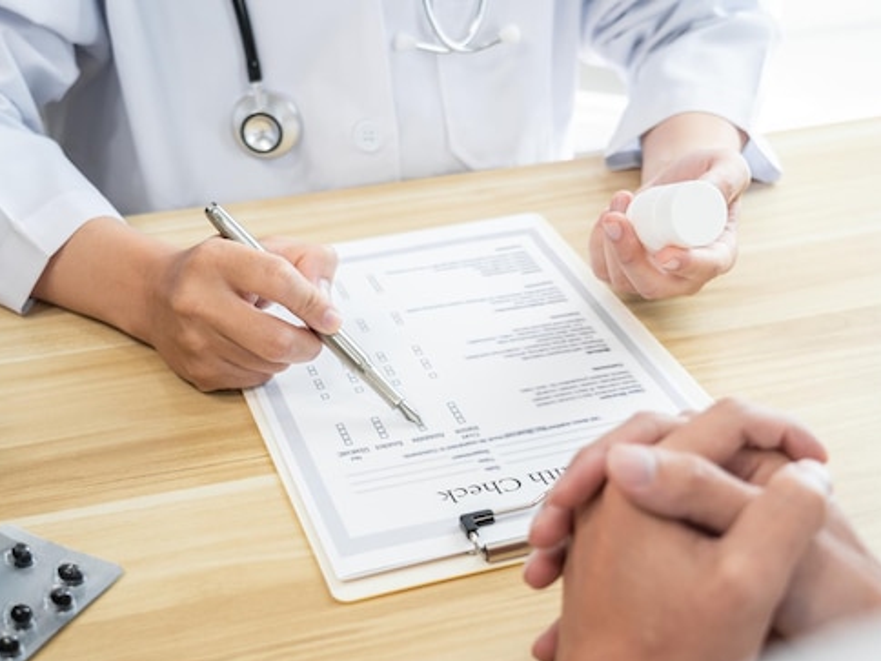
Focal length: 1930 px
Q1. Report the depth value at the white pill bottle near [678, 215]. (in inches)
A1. Around 41.3 in.

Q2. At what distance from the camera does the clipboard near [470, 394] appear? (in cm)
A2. It's 102.7 cm away.

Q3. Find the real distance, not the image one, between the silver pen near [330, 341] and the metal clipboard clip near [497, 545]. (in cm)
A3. Looks like 16.8 cm.

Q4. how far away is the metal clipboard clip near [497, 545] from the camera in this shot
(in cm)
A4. Approximately 91.5 cm.

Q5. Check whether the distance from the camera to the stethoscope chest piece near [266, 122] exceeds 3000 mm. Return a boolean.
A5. False

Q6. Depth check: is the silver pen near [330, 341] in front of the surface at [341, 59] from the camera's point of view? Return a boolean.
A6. True

